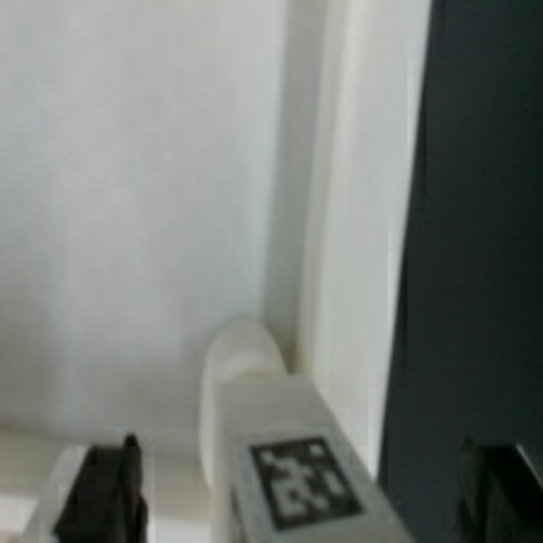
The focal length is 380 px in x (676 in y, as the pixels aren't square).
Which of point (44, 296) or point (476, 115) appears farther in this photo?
point (476, 115)

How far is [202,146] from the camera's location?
140 millimetres

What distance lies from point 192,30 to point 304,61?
0.041 m

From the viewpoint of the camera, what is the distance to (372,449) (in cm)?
13.5

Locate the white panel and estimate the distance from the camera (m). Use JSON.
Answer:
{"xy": [146, 219], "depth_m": 0.139}

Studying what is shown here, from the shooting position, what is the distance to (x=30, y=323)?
137 mm

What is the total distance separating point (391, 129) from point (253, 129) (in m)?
0.049

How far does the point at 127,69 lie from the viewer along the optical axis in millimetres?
133

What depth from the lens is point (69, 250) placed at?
136 mm

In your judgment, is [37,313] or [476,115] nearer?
[37,313]

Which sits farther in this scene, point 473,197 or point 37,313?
point 473,197

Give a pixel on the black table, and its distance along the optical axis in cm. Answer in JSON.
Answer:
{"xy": [486, 219], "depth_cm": 16.4}

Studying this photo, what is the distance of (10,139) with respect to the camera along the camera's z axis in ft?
0.426

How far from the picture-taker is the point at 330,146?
0.412 feet

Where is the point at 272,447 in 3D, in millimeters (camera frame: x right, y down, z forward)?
(-1, 25, 93)

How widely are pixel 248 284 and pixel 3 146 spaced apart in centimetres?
8.8

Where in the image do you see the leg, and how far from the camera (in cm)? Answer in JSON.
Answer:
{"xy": [287, 456], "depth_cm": 9.0}

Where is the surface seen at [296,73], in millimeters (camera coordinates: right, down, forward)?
(8, -40, 142)

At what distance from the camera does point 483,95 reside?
0.158 metres

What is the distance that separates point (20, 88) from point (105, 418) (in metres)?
0.071
